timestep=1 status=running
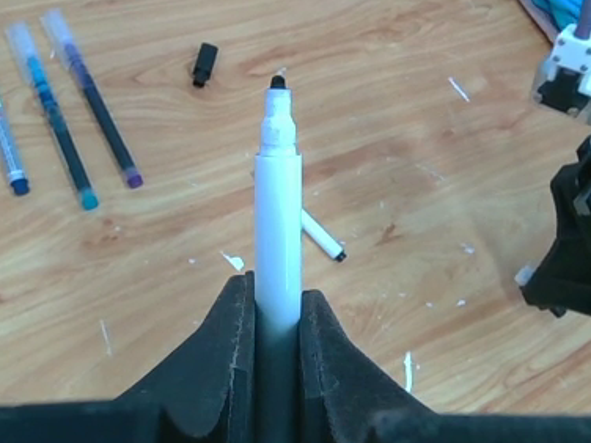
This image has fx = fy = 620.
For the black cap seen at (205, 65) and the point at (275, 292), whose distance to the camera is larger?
The black cap seen at (205, 65) is further.
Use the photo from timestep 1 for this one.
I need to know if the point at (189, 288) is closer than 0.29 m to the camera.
No
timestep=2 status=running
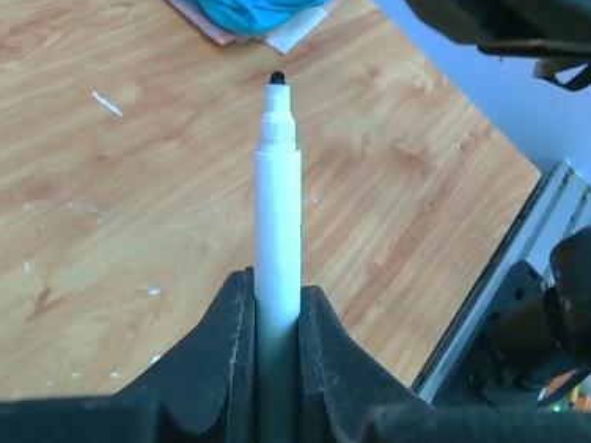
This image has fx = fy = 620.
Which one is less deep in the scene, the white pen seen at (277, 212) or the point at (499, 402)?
The nearer one is the white pen seen at (277, 212).
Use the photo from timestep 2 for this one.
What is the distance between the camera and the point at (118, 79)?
0.447 m or so.
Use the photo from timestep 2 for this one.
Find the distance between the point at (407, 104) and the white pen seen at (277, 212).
Around 0.534 m, point to point.
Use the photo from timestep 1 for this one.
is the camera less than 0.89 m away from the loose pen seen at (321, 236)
Yes
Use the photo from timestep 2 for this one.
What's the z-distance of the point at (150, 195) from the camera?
0.410 m from the camera.
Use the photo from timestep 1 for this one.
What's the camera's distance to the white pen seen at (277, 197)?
0.114 m.
